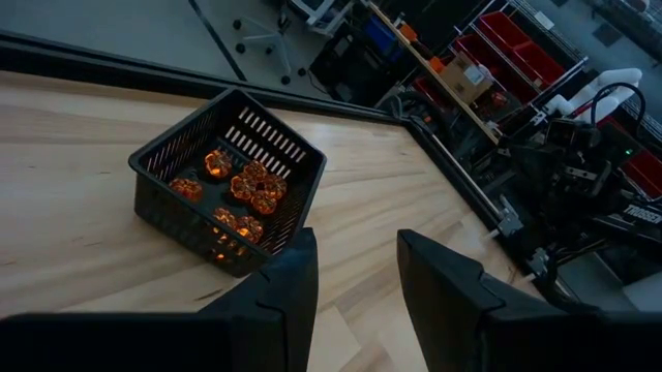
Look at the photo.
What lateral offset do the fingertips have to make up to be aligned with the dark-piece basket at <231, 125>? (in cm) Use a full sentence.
The left/right displacement of the dark-piece basket at <231, 125> relative to the tool tip is 11.0 centimetres to the left.
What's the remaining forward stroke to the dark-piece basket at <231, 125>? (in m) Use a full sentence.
The remaining forward travel before the fingers are even with the dark-piece basket at <231, 125> is 0.230 metres.
